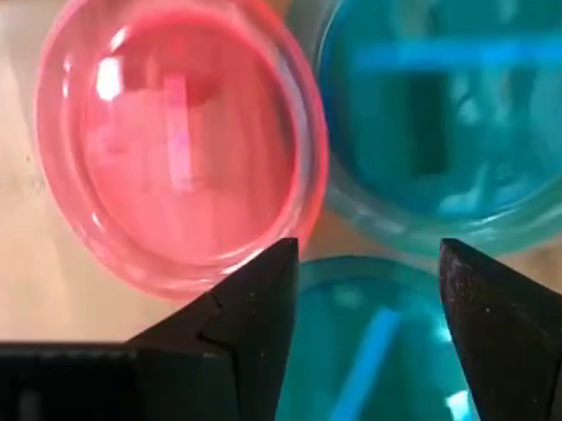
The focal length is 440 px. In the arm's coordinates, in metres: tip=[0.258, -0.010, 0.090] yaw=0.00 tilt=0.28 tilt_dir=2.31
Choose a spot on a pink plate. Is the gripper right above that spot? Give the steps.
Pink plate: pixel (178, 139)
Spot straight below the gripper: (397, 193)
Gap right in the picture ≈ -0.111 m
Gap up in the picture ≈ 0.025 m
Picture right, in the arm's axes = (cos(yaw), sin(yaw)) = (cos(0.00), sin(0.00)) = (1.000, 0.000)
Picture up, in the arm's axes = (-sin(yaw), cos(yaw)) = (0.000, 1.000)
Move = gap right × picture right + gap up × picture up = -0.111 × (1.000, 0.000) + 0.025 × (0.000, 1.000) = (-0.111, 0.025) m
Target = tip + move = (0.258, -0.010) + (-0.111, 0.025) = (0.147, 0.015) m
Distance to move = √((-0.111)² + 0.025²) = 0.114 m
Lined up (within 0.02 m)? 0.114 ≥ 0.02, so no
